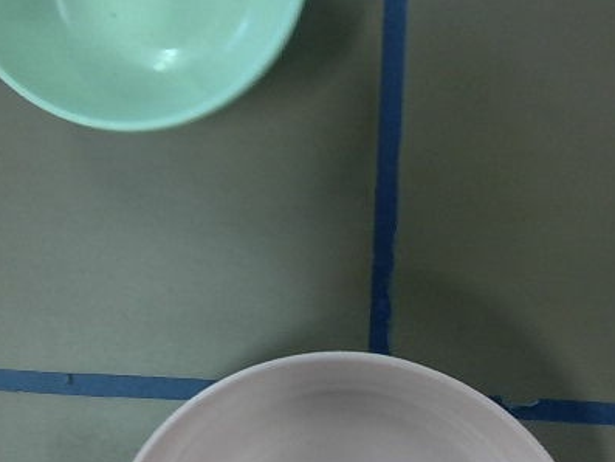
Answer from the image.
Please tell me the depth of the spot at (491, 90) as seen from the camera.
Maybe 306 mm.

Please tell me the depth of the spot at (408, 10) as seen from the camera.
Maybe 307 mm.

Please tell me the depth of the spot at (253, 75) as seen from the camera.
Maybe 262 mm.

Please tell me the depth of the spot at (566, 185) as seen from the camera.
Maybe 305 mm.

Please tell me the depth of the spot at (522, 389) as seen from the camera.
Maybe 309 mm.

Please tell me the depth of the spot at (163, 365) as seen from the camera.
Maybe 323 mm.

